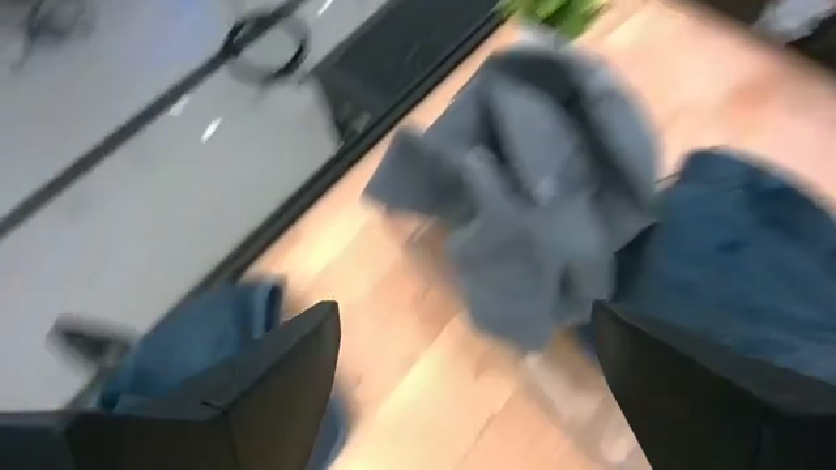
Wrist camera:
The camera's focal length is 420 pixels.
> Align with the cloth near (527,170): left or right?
right
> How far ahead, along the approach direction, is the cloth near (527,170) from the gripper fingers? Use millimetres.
about 202 mm
